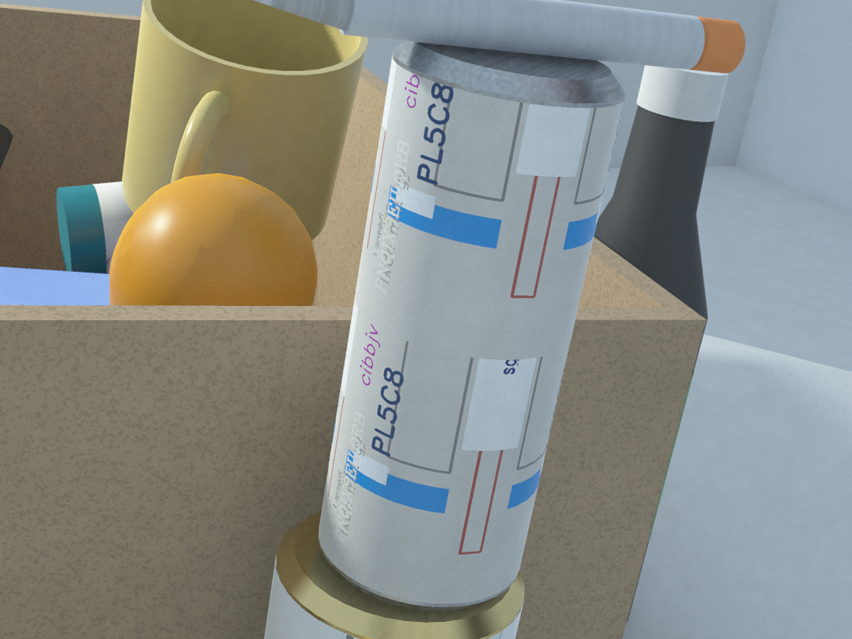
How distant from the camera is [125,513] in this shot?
1.191 ft

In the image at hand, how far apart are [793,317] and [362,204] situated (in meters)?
2.51

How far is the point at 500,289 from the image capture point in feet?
0.95

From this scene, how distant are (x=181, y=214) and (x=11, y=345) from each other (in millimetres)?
110

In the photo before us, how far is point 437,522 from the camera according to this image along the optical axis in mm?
312

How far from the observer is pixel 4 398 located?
0.34m

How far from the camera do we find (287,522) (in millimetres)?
385

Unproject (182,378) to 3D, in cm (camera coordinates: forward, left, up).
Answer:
(35.3, 6.5, -1.6)

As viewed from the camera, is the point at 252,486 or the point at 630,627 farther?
the point at 630,627

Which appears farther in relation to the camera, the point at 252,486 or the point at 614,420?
the point at 614,420

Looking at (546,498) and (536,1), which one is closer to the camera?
(536,1)

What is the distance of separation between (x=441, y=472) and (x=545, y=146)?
3.15 inches

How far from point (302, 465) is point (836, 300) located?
297.7 cm

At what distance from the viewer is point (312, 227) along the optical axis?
1.870 ft

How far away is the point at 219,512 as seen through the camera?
374 mm

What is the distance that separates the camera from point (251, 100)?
509mm

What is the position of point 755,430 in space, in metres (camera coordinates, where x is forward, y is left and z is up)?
(0.762, -0.189, -0.064)

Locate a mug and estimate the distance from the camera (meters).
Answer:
[241,102], 0.509 meters
